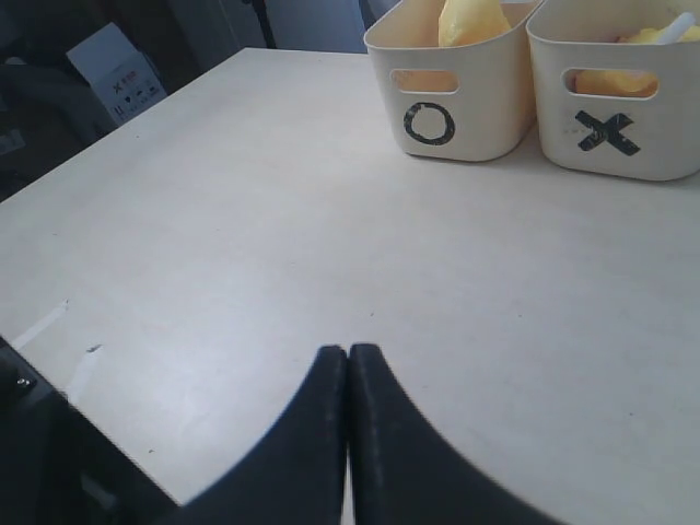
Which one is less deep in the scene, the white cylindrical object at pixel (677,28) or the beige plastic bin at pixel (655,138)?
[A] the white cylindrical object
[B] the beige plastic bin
A
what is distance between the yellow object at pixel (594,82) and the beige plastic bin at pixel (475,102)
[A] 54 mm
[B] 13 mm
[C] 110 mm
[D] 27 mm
C
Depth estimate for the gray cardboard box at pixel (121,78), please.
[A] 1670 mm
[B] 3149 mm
A
